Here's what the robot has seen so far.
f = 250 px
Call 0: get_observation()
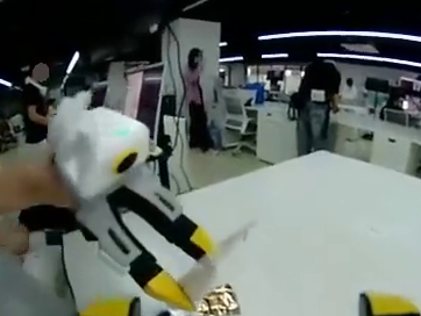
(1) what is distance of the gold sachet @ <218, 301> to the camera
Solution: 0.32 metres.
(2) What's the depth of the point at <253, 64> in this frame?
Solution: 5.41 metres.
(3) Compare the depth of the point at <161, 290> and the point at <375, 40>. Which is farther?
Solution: The point at <375, 40>.
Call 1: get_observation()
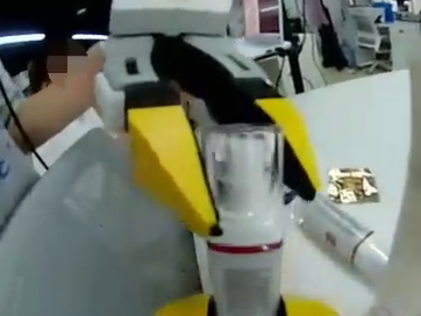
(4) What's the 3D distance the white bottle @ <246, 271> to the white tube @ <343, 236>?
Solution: 0.14 metres.
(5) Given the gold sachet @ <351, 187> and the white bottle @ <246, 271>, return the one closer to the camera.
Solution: The white bottle.
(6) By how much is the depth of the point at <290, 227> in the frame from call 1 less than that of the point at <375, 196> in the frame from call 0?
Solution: 0.39 metres.
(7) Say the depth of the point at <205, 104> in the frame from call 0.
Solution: 3.91 metres.
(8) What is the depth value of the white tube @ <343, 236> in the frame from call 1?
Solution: 0.18 metres.
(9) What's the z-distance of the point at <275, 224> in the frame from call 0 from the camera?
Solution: 0.53 metres.
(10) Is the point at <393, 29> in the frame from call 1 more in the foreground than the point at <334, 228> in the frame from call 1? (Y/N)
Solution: N.
